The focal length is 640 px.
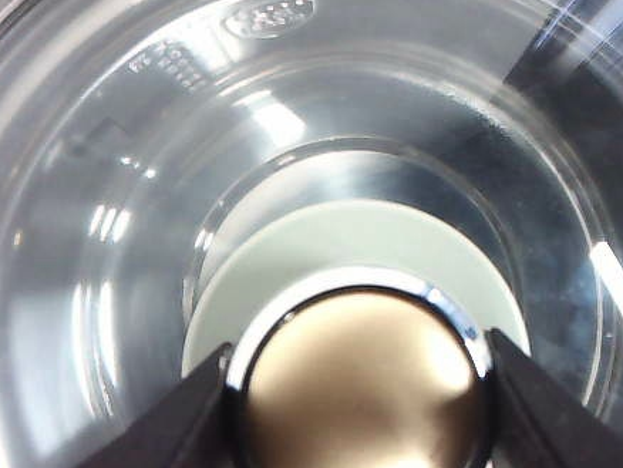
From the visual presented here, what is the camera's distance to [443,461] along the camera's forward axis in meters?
0.105

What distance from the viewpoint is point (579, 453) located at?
8.4 centimetres

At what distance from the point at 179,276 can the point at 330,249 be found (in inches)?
6.02

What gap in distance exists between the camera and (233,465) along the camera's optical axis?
113 millimetres

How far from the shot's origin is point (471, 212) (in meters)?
0.266

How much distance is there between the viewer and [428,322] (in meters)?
0.107

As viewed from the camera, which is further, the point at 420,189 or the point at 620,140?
the point at 420,189

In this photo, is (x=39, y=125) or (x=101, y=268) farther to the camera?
(x=101, y=268)

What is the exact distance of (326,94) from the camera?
0.245 meters

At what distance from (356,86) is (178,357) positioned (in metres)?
0.129

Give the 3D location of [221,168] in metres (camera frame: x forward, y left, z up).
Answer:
(0.255, 0.035, 0.026)

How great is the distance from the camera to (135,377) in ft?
0.827

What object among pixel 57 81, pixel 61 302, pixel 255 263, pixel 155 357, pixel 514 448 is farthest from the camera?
pixel 155 357

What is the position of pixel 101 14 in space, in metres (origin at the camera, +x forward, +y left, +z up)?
(0.165, 0.052, 0.055)

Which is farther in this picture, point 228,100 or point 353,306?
point 228,100

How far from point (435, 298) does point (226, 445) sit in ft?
0.137

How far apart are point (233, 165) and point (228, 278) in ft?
0.425

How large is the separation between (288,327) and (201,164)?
0.149 m

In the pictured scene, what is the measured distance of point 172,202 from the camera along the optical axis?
249mm

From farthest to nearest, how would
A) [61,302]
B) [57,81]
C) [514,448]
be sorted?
[61,302] > [57,81] > [514,448]

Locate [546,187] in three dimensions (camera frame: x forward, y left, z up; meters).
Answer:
(0.247, -0.093, 0.018)

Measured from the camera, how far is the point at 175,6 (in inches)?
6.74

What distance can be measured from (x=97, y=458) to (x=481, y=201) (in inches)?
8.09
